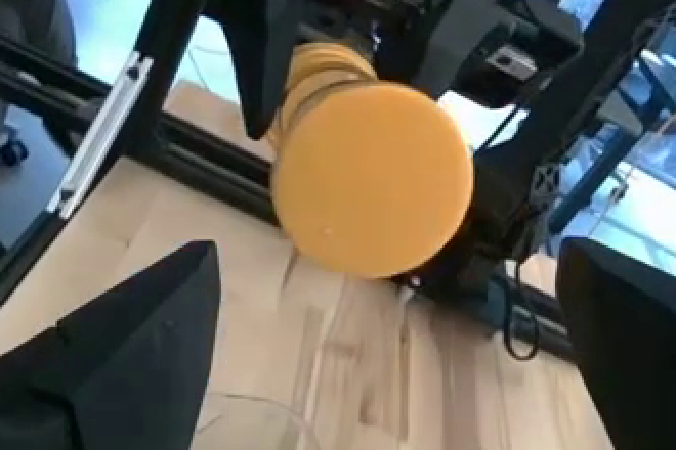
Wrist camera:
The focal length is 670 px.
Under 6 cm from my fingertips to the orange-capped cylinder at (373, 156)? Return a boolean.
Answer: true
